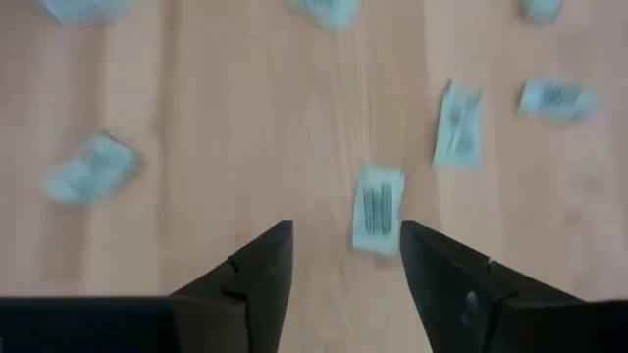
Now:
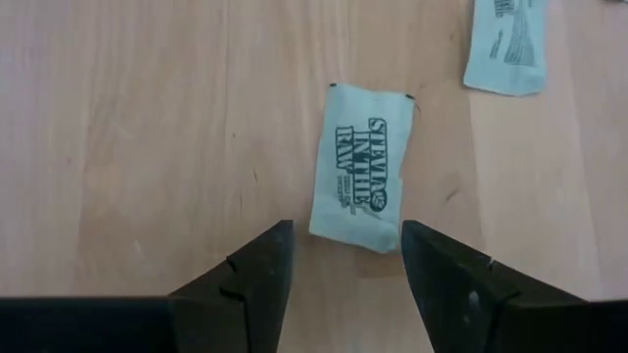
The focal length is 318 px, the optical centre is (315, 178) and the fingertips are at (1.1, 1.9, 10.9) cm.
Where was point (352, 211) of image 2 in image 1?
[373, 233]
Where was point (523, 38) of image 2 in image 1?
[467, 137]
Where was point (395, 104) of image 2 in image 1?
[395, 175]
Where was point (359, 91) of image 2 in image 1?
[376, 169]
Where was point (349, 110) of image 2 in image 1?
[371, 179]
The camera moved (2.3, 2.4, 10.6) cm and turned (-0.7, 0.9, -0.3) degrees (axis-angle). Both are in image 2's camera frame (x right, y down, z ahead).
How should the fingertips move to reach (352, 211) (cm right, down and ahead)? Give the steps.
Match in image 1: (373, 233)
Lens distortion: small
With the camera's turn undone = (373, 233) rotated by (0.7, -0.9, 0.3) degrees = (367, 229)
Disparity in y = 229 - 211 = 18 px
Pixels from centre = 229 - 178 = 51 px
Depth = (focal length * move down - pixels from centre * move ahead) / disparity = (318 * 2.4 - 51 * 10.6) / 18 = (763.2 - 540.6) / 18 = 222.6 / 18 = 12.4 cm
Right of the camera = (x - centre x) * depth / focal length = (352 - 315) * 12.4 / 318 = 1.4 cm
Down from the camera = (y - centre y) * depth / focal length = (211 - 178) * 12.4 / 318 = 1.3 cm
From the fingertips = (right, down, depth) - fingertips = (1.4, 1.3, 12.4) - (1.1, 1.9, 10.9) = (0.3, -0.6, 1.5) cm
Between the fingers? maybe
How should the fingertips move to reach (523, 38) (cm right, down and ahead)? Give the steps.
Match in image 1: (467, 137)
Lens distortion: small
With the camera's turn undone = (467, 137) rotated by (0.7, -0.9, 0.3) degrees = (461, 134)
Disparity in y = 134 - 38 = 96 px
Pixels from centre = 134 - 178 = -44 px
Depth = (focal length * move down - pixels from centre * move ahead) / disparity = (318 * 2.4 - (-44) * 10.6) / 96 = (763.2 - (-466.4)) / 96 = 1229.6 / 96 = 12.8 cm
Right of the camera = (x - centre x) * depth / focal length = (523 - 315) * 12.8 / 318 = 8.4 cm
Down from the camera = (y - centre y) * depth / focal length = (38 - 178) * 12.8 / 318 = -5.6 cm
From the fingertips = (right, down, depth) - fingertips = (8.4, -5.6, 12.8) - (1.1, 1.9, 10.9) = (7.3, -7.5, 1.9) cm
Between the fingers? no
